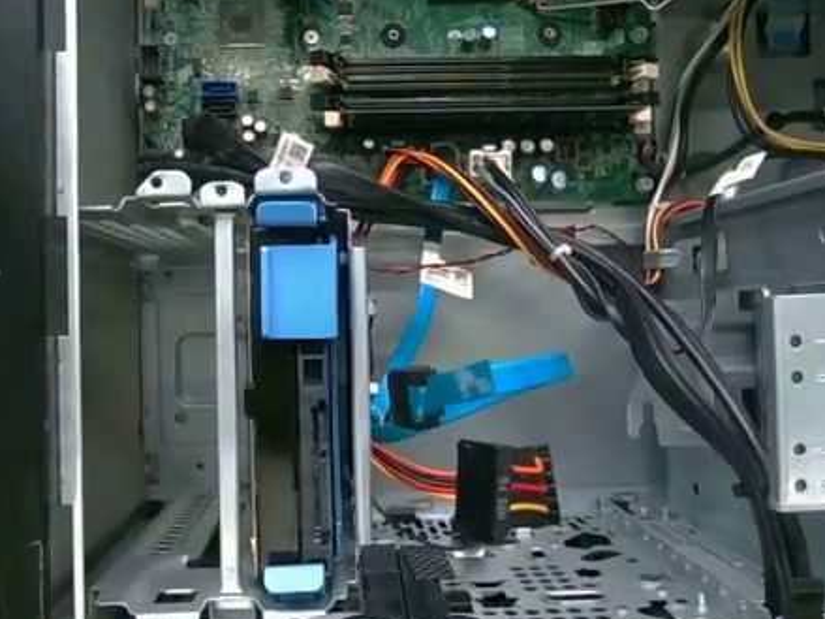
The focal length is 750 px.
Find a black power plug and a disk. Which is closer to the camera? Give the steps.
Black power plug: pixel (502, 492), depth ~ 18.3 cm
Disk: pixel (297, 416), depth ~ 21.3 cm
Comparison: 18.3 < 21.3
Answer: black power plug
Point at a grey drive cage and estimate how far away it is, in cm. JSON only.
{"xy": [179, 397], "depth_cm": 36.1}
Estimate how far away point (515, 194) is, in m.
0.304
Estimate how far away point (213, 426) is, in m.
0.361
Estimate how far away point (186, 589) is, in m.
0.221
